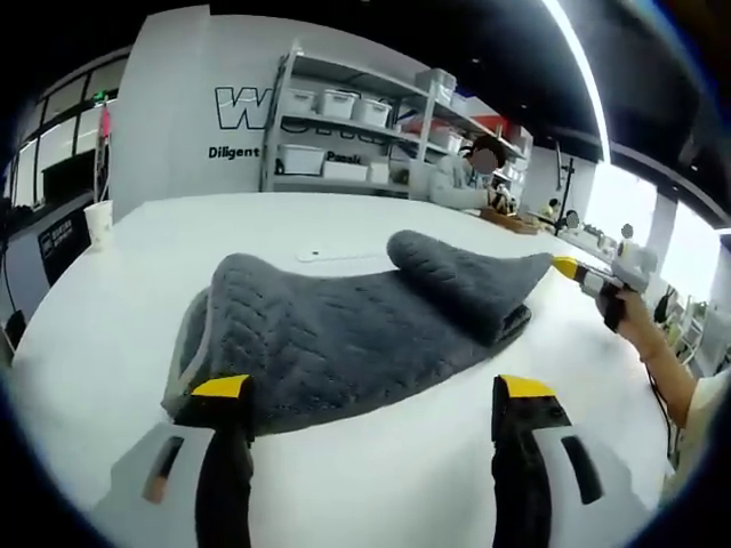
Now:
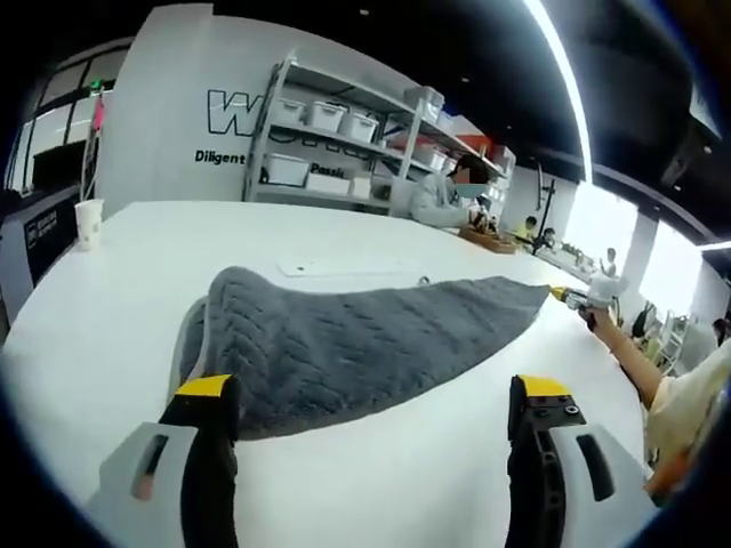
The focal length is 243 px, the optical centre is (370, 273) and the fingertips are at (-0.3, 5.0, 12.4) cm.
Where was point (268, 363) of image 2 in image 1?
[268, 353]
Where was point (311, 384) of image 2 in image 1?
[315, 375]
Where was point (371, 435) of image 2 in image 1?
[382, 430]
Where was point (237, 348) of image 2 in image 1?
[234, 338]
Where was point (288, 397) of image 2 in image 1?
[289, 391]
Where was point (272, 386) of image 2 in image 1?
[272, 378]
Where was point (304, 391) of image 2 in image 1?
[307, 383]
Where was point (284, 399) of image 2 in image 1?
[285, 392]
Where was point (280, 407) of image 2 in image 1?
[280, 401]
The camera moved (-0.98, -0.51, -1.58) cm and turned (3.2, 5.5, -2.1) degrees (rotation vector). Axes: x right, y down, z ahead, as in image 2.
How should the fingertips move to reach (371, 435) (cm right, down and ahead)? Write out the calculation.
In image 1: (382, 430)
Lens distortion: large, but it mostly cancels out here
With the camera's turn undone = (382, 430) rotated by (-3.2, -5.5, 2.1) degrees = (352, 450)
Parallax in x = 352 − 371 = -19 px
Pixels from centre = 352 − 370 = -18 px
Depth = (focal length × move right − pixels from centre × move ahead) ÷ parallax = (243 × (-0.98) − (-18) × (-1.58)) ÷ (-19) = (-238.14 − 28.44) ÷ (-19) = -266.58 ÷ (-19) = 14.0 cm
Right of the camera ≈ 0.1 cm
Down from the camera ≈ 11.2 cm
From the fingertips = (right, down, depth) − fingertips = (0.1, 11.2, 14.0) − (-0.3, 5.0, 12.4) = (0.4, 6.2, 1.6) cm
Would closing now pinch that exact spot? no
